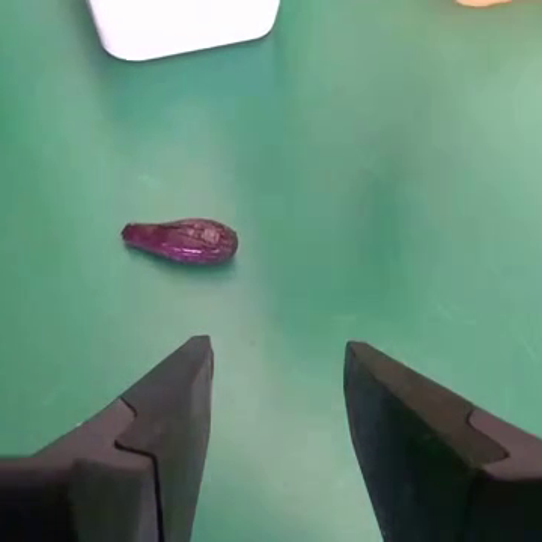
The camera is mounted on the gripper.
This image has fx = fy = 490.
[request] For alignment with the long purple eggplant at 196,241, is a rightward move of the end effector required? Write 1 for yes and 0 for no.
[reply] 0
